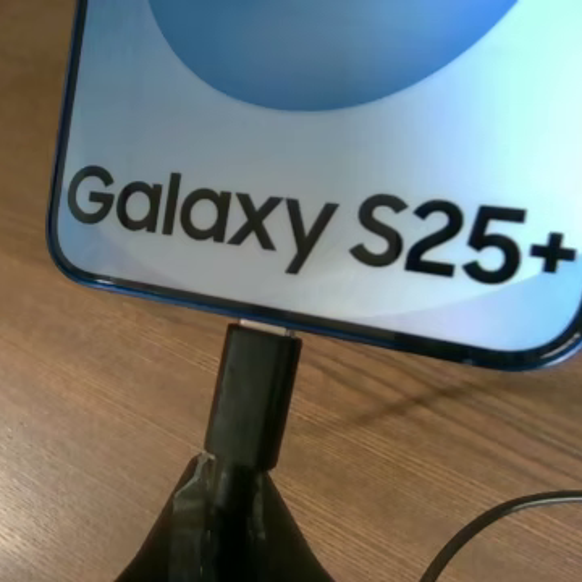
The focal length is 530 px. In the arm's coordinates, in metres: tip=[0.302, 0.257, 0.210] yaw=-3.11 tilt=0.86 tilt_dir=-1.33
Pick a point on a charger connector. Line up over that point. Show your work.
Charger connector: at (256, 388)
Going straight down, the gripper lands at: (328, 506)
Error right in the picture ≈ 0.007 m, ignoring height (the point only appears left of the landing spot because of the viewpoint)
Error up in the picture ≈ 0.013 m
Picture right, in the arm's axes = (cos(yaw), sin(yaw)) = (cos(-3.11), sin(-3.11)) = (-1.000, -0.032)
Picture up, in the arm's axes = (-sin(yaw), cos(yaw)) = (0.032, -1.000)
Move = error right × picture right + error up × picture up = 0.007 × (-1.000, -0.032) + 0.013 × (0.032, -1.000) = (-0.007, -0.013) m
Target = tip + move = (0.302, 0.257) + (-0.007, -0.013) = (0.295, 0.244) m
Distance to move = √((-0.007)² + (-0.013)²) = 0.015 m
Lined up before moving (within 0.02 m)? 0.015 < 0.02, so yes
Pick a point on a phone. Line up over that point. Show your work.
Phone: at (337, 146)
Going straight down, the gripper lands at: (328, 506)
Error right in the picture ≈ 0.023 m
Error up in the picture ≈ 0.038 m
Picture right, in the arm's axes = (cos(yaw), sin(yaw)) = (cos(-3.11), sin(-3.11)) = (-1.000, -0.032)
Picture up, in the arm's axes = (-sin(yaw), cos(yaw)) = (0.032, -1.000)
Move = error right × picture right + error up × picture up = 0.023 × (-1.000, -0.032) + 0.038 × (0.032, -1.000) = (-0.022, -0.039) m
Target = tip + move = (0.302, 0.257) + (-0.022, -0.039) = (0.280, 0.218) m
Distance to move = √((-0.022)² + (-0.039)²) = 0.045 m
Lined up before moving (within 0.02 m)? 0.045 ≥ 0.02, so no
